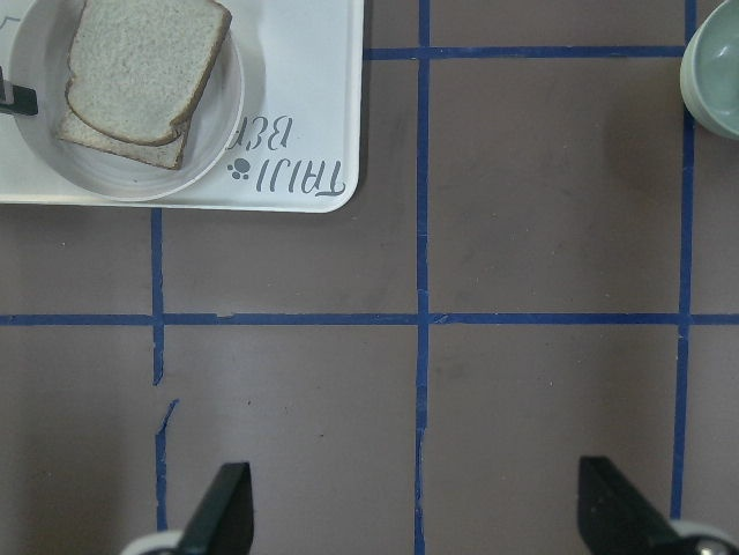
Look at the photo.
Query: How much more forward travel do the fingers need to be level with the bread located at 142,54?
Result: 30.3 cm.
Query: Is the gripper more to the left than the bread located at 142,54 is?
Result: No.
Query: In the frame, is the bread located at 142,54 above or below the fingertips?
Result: Above.
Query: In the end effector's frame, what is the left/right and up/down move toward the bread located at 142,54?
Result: Left: 20.1 cm and up: 20.8 cm.
